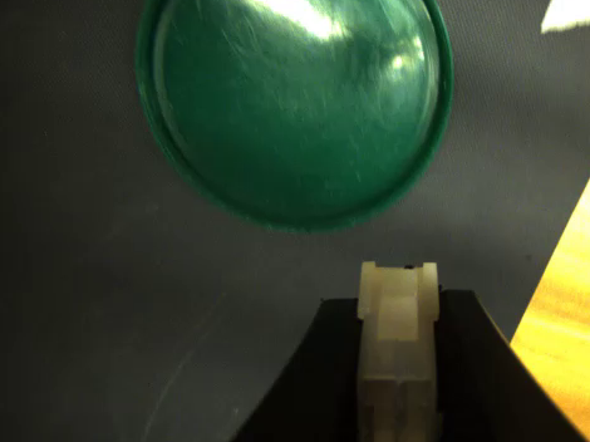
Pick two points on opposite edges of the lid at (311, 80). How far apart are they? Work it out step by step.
True span ≈ 8.0 cm
Endpoints: (137, 80), (452, 80)
Span in pixels = 452 - 137 = 315 px
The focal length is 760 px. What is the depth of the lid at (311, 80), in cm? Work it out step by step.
Distance = focal length * true span / span in pixels = 760 * 8.0 / 315 = 19.3 cm
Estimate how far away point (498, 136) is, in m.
0.205
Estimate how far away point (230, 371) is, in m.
0.229
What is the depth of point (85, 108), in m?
0.197
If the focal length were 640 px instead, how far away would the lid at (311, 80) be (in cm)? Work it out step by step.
Distance = focal length * true span / span in pixels = 640 * 8.0 / 315 = 16.3 cm
